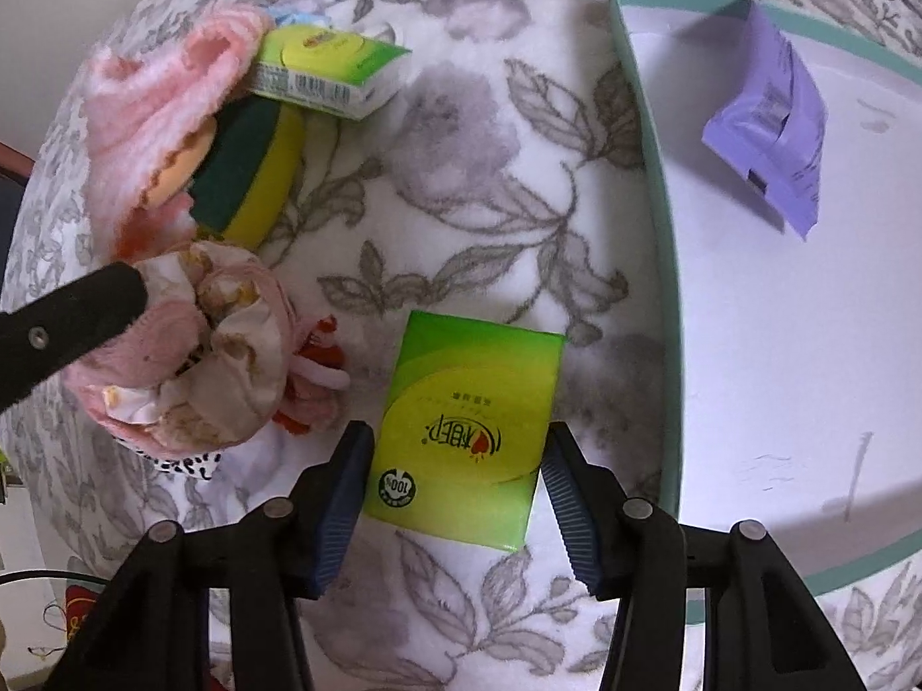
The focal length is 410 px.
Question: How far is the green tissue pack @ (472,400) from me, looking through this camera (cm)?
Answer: 10 centimetres

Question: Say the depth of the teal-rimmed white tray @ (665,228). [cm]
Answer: 11 centimetres

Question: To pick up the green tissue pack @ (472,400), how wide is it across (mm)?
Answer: 44 millimetres

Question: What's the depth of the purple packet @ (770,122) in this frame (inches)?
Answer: 3 inches

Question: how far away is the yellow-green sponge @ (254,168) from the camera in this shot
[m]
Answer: 0.14 metres

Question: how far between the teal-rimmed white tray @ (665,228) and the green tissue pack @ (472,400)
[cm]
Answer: 8 centimetres

